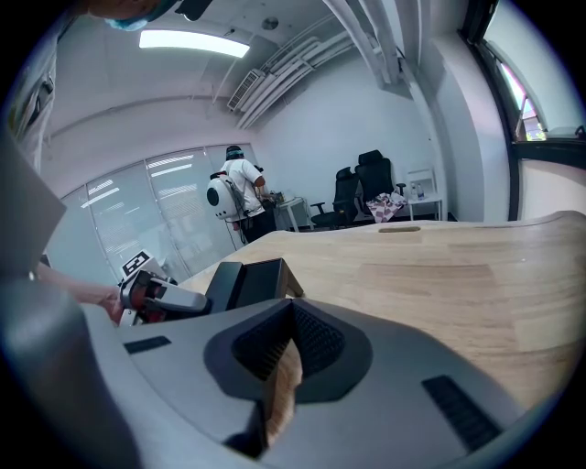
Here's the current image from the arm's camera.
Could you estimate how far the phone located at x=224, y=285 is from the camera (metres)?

0.173 m

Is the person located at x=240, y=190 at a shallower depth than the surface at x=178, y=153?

Yes

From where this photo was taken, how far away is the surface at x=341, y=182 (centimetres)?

204.6 cm

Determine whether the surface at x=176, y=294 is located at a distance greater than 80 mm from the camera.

Yes

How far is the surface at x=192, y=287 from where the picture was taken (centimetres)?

44.9 cm

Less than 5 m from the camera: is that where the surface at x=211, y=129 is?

Yes

